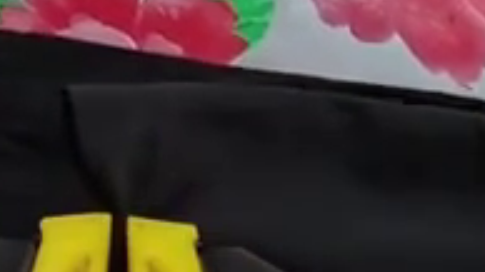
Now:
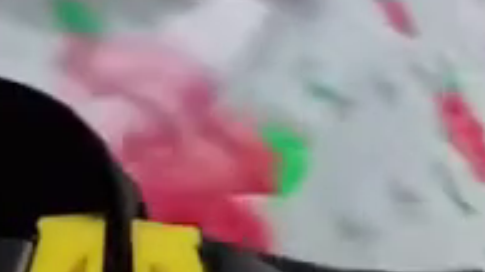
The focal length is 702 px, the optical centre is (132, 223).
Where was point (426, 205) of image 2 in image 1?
out of view
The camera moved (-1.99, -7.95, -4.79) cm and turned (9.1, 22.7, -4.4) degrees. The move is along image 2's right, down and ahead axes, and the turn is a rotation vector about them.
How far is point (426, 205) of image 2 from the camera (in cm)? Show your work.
In image 1: out of view, so can't triangulate
Estimated depth ≈ 78.7 cm
